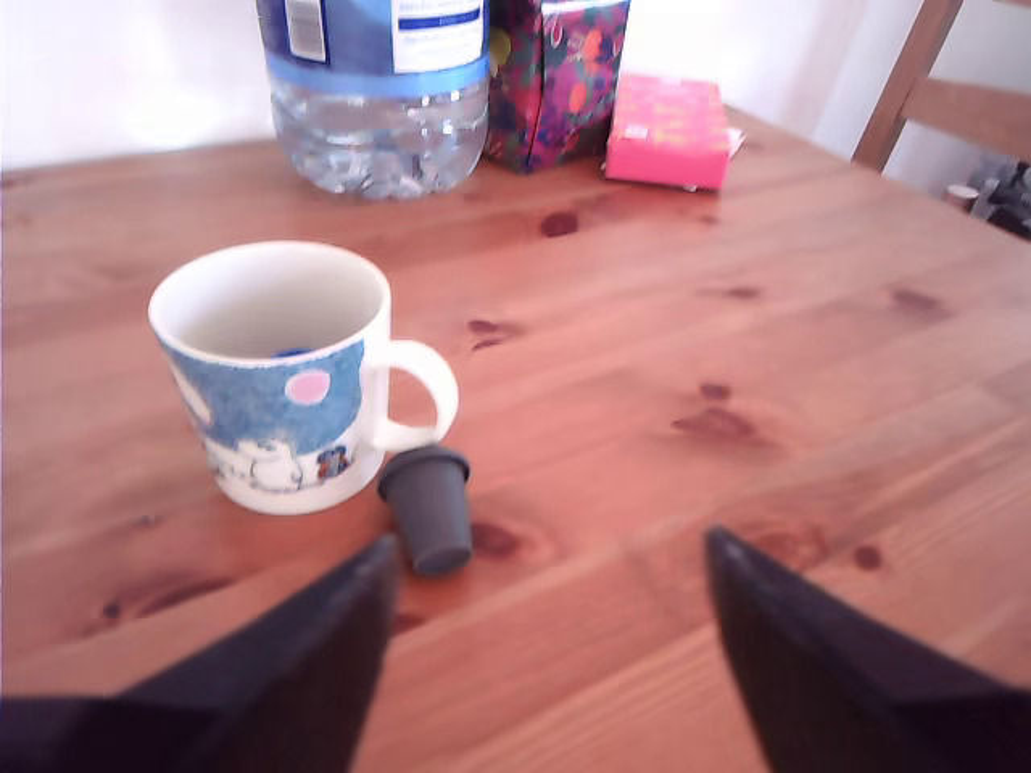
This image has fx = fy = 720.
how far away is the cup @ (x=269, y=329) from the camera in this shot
30.8cm.
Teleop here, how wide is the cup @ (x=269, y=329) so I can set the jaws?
7.8cm.
